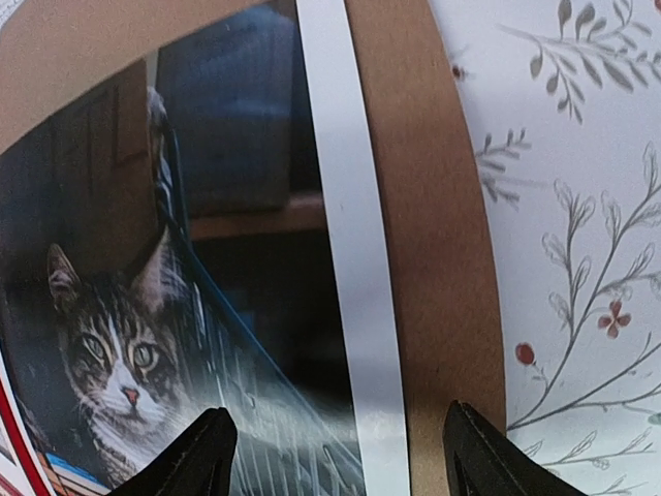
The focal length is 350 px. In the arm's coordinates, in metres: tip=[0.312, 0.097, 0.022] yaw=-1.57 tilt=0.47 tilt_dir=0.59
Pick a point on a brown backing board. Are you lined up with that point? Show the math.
Brown backing board: at (60, 47)
Where the gripper would land: (346, 407)
Offset right in the picture ≈ -0.163 m
Offset up in the picture ≈ 0.169 m
Picture right, in the arm's axes = (cos(yaw), sin(yaw)) = (cos(-1.57), sin(-1.57)) = (0.001, -1.000)
Picture up, in the arm's axes = (-sin(yaw), cos(yaw)) = (1.000, 0.001)
Move = offset right × picture right + offset up × picture up = -0.163 × (0.001, -1.000) + 0.169 × (1.000, 0.001) = (0.169, 0.163) m
Goal = tip + move = (0.312, 0.097) + (0.169, 0.163) = (0.481, 0.260) m
Length of the move = √(0.169² + 0.163²) = 0.235 m
Lined up (within 0.02 m)? 0.235 ≥ 0.02, so no
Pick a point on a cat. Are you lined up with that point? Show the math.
Cat: at (120, 353)
Where the gripper would land: (346, 407)
Offset right in the picture ≈ -0.102 m
Offset up in the picture ≈ 0.005 m
Picture right, in the arm's axes = (cos(yaw), sin(yaw)) = (cos(-1.57), sin(-1.57)) = (0.001, -1.000)
Picture up, in the arm's axes = (-sin(yaw), cos(yaw)) = (1.000, 0.001)
Move = offset right × picture right + offset up × picture up = -0.102 × (0.001, -1.000) + 0.005 × (1.000, 0.001) = (0.005, 0.102) m
Goal = tip + move = (0.312, 0.097) + (0.005, 0.102) = (0.317, 0.199) m
Length of the move = √(0.005² + 0.102²) = 0.102 m
Lined up (within 0.02 m)? 0.102 ≥ 0.02, so no
